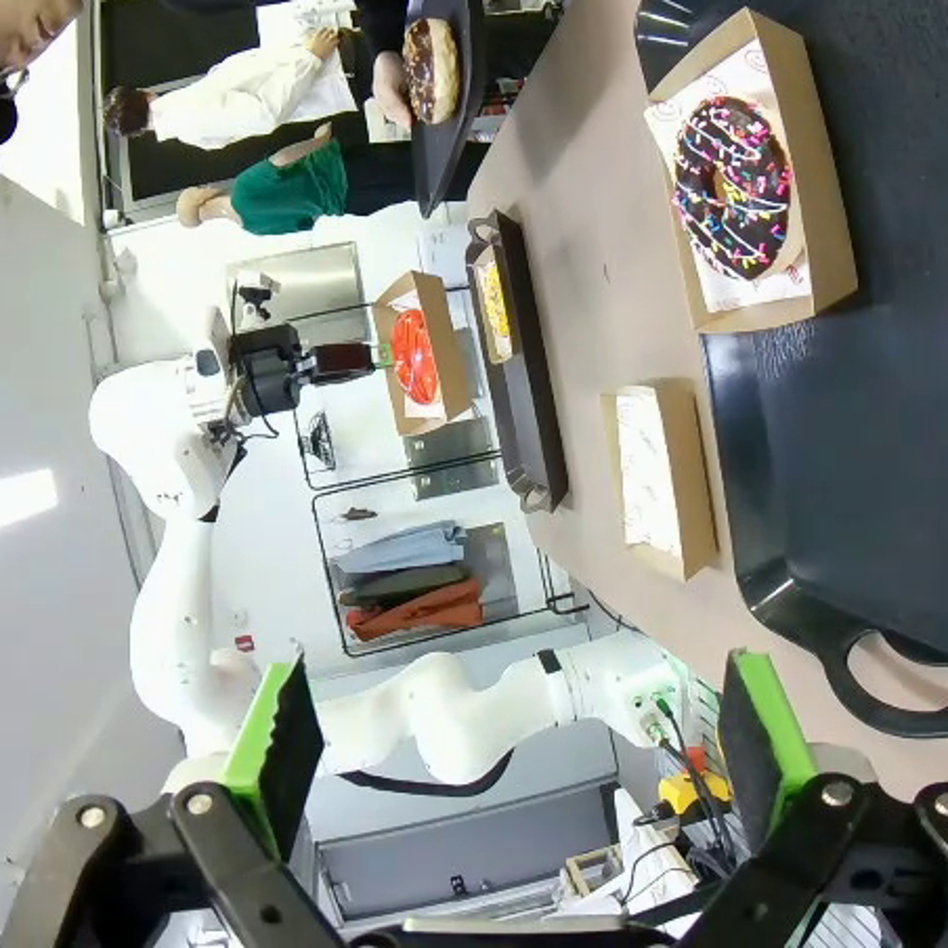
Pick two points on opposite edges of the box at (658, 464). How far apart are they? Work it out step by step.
Actual size ~ 14.8 cm
Edge pixels: (646, 383), (675, 578)
Size in the image = sqrt((675 - 646)**2 + (578 - 383)**2) = 197 px
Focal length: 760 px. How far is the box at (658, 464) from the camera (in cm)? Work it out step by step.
Distance from the camera = focal length * actual size / size in the image = 760 * 14.8 / 197 = 57.1 cm
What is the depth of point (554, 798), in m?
4.480
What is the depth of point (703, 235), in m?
0.373
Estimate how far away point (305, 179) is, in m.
2.644
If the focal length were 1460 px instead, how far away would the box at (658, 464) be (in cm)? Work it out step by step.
Distance from the camera = focal length * actual size / size in the image = 1460 * 14.8 / 197 = 109.7 cm
